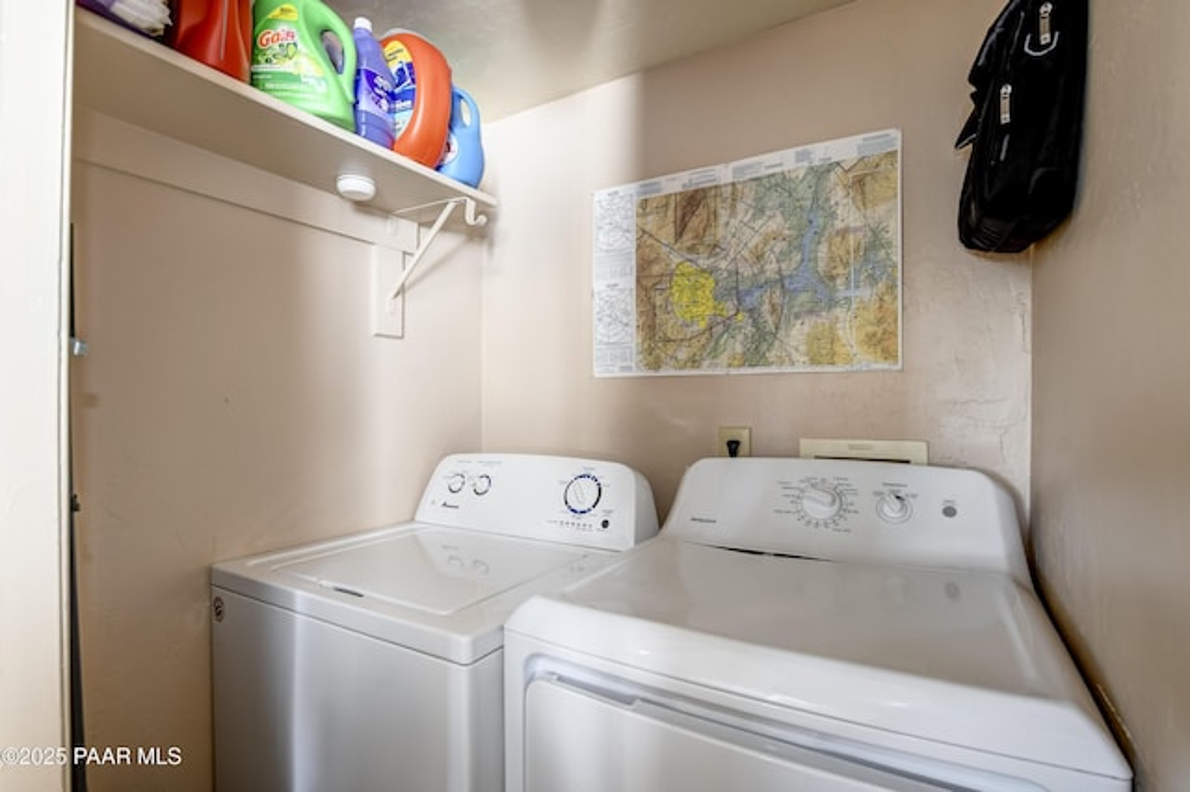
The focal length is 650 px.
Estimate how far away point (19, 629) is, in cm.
69.4
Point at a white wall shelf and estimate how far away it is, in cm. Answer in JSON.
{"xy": [246, 123], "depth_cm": 115.4}
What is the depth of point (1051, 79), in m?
0.923
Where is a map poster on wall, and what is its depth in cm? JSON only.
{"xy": [753, 264], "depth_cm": 149.6}
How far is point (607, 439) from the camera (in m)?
1.710
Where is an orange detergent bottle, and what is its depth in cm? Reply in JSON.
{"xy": [419, 95], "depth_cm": 136.8}
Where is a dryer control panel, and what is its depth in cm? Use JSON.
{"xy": [850, 514], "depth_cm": 121.7}
